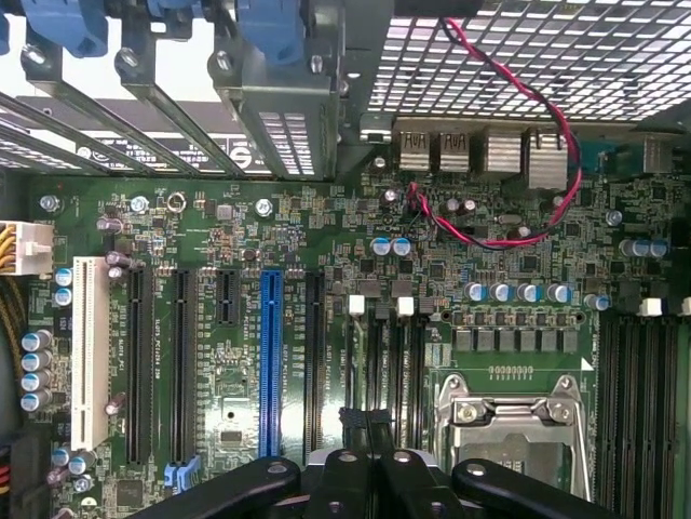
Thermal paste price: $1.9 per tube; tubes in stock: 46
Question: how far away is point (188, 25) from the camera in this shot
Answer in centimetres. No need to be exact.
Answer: 9

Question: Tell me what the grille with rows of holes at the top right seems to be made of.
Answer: It seems to be made of metal.

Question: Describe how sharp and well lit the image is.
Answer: The image is fairly bright and mostly clear, though fine details look a little soft.

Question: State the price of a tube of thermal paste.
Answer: A tube of thermal paste costs $1.9.

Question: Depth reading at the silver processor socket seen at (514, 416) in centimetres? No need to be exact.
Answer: 20

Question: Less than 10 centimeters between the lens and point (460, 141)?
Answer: No.

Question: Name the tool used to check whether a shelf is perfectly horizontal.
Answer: A spirit level

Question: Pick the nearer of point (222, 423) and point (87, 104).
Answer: point (87, 104)

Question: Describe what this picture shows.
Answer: It shows the inside of a computer case with a green motherboard, expansion and memory slots, a processor socket, and a black gripper reaching in from the bottom.

